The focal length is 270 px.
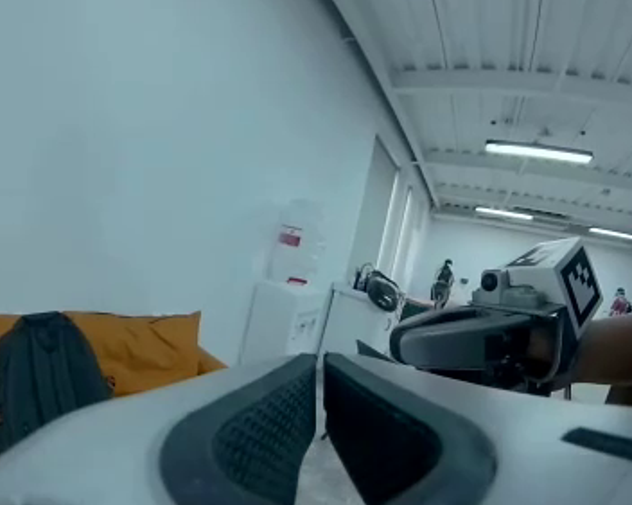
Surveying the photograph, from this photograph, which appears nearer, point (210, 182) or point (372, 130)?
point (210, 182)

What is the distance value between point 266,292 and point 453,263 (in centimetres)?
435.0

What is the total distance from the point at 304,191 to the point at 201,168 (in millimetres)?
782

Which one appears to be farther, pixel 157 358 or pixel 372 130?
pixel 372 130

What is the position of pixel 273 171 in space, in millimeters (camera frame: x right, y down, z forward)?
(-236, -449, 1455)

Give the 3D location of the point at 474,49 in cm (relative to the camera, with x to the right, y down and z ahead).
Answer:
(125.8, -155.6, 159.9)

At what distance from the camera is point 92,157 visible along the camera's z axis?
700 millimetres

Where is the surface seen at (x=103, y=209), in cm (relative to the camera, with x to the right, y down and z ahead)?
(-72.3, -13.2, 77.5)

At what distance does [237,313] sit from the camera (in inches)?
57.17

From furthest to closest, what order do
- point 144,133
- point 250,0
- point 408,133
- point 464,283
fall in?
point 464,283
point 408,133
point 250,0
point 144,133

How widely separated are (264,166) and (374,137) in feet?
5.124

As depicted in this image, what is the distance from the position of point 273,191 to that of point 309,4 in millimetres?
1255

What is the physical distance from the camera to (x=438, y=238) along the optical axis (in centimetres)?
490.9

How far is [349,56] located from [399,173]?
2174 millimetres

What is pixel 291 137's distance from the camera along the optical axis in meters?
1.516

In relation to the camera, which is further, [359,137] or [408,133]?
[408,133]

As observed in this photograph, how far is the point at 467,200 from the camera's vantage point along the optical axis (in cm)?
422.9

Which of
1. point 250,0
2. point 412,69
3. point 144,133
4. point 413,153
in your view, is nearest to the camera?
point 144,133

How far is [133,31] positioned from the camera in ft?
2.151

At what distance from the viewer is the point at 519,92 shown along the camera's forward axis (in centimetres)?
165.1

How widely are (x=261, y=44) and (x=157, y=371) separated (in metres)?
1.524

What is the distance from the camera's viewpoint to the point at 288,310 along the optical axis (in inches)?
53.52

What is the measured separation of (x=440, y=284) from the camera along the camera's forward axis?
4.873 m
